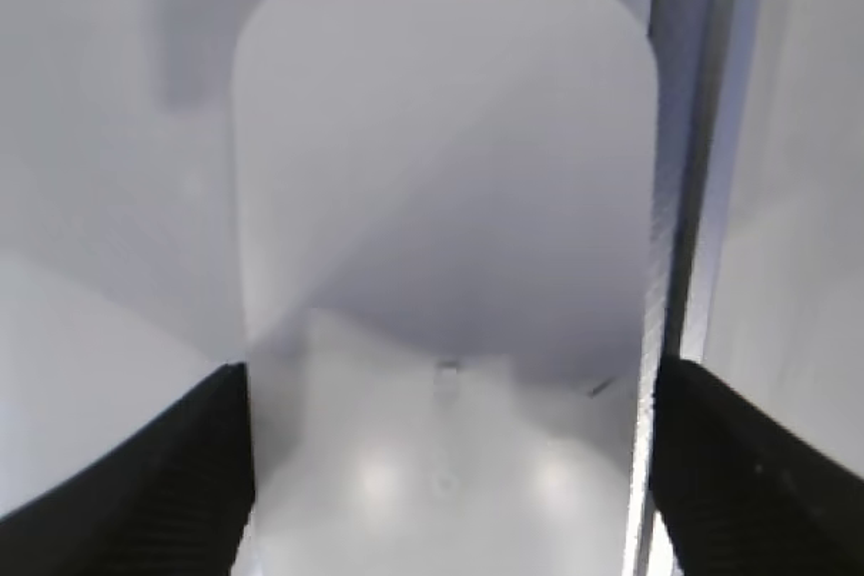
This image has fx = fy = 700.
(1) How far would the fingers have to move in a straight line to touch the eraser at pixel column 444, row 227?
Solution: 0.033 m
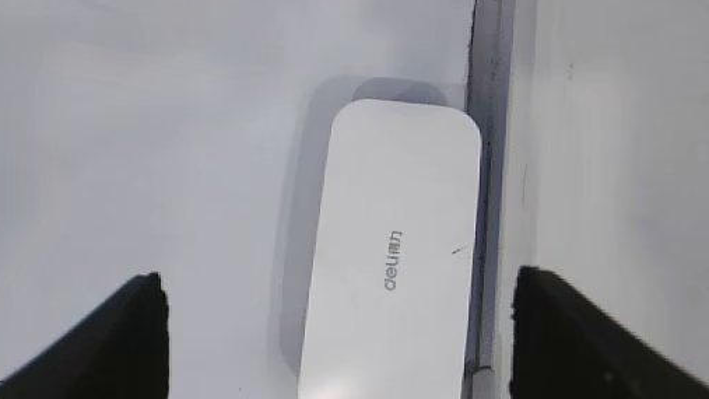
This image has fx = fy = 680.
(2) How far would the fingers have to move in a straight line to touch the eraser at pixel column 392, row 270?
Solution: 0.141 m
